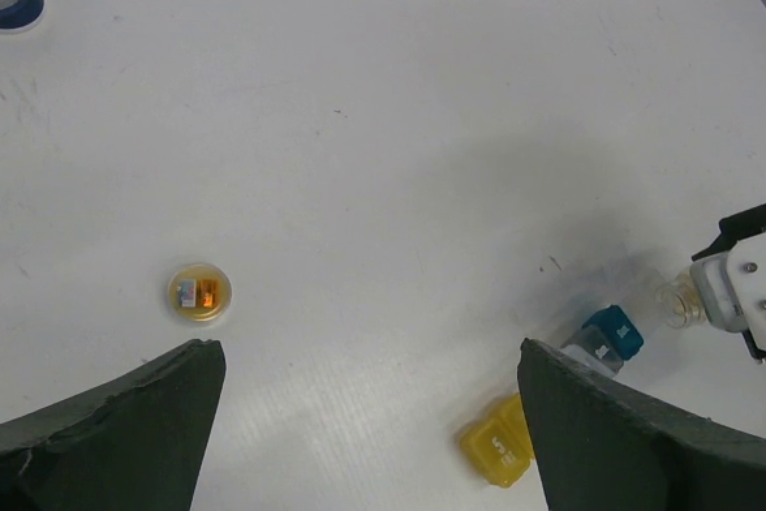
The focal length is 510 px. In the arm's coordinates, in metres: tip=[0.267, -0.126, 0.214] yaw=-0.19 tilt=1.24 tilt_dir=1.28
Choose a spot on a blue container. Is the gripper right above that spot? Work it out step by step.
Blue container: pixel (3, 1)
Going straight down, the gripper lands at: (280, 415)
Offset right in the picture: about -0.201 m
Offset up in the picture: about 0.249 m
Picture right, in the arm's axes = (cos(yaw), sin(yaw)) = (cos(-0.19), sin(-0.19)) = (0.982, -0.189)
Picture up, in the arm's axes = (-sin(yaw), cos(yaw)) = (0.189, 0.982)
Move = offset right * picture right + offset up * picture up = -0.201 * (0.982, -0.189) + 0.249 * (0.189, 0.982) = (-0.150, 0.283) m
Goal = tip + move = (0.267, -0.126) + (-0.150, 0.283) = (0.117, 0.157) m
Length of the move = sqrt((-0.150)^2 + 0.283^2) = 0.320 m
Lined up (within 0.02 m)? 0.320 >= 0.02, so no
